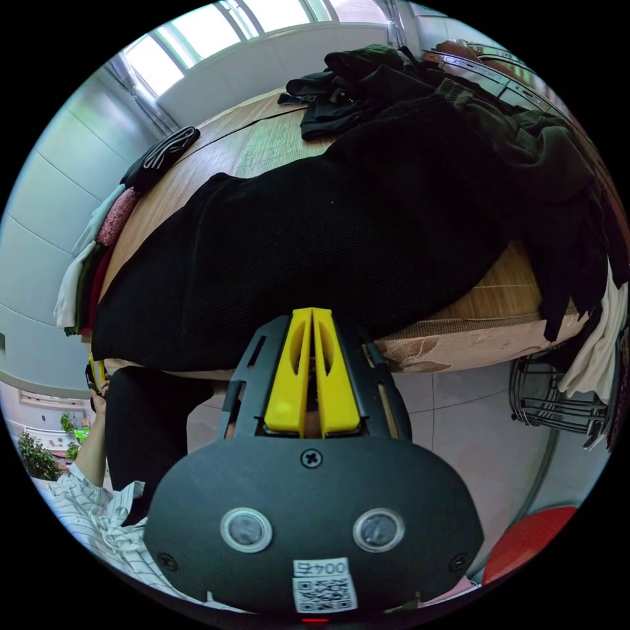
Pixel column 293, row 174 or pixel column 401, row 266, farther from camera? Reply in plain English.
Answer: In terms of distance to the camera, between pixel column 293, row 174 and pixel column 401, row 266 the larger belongs to pixel column 293, row 174.
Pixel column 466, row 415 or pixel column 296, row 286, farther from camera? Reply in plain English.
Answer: In terms of distance to the camera, between pixel column 466, row 415 and pixel column 296, row 286 the larger belongs to pixel column 466, row 415.
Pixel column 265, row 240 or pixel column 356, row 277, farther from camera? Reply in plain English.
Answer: In terms of distance to the camera, between pixel column 265, row 240 and pixel column 356, row 277 the larger belongs to pixel column 265, row 240.
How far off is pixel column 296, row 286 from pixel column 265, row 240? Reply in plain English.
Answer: From pixel column 265, row 240 to pixel column 296, row 286 it is 12.5 centimetres.
